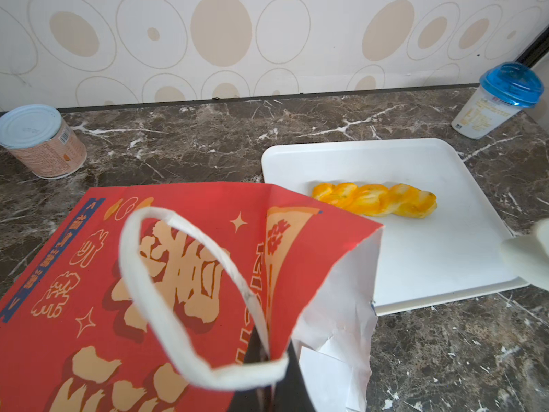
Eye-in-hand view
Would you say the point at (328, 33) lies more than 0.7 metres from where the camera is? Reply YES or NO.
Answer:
NO
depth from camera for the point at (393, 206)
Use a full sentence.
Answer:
Along the camera's viewing axis, the point at (393, 206) is 36 centimetres out.
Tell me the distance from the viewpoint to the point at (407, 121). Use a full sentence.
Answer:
The point at (407, 121) sits 50 centimetres from the camera.
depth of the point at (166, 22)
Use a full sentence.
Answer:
The point at (166, 22) sits 37 centimetres from the camera.
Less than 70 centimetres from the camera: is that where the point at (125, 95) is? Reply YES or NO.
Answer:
YES
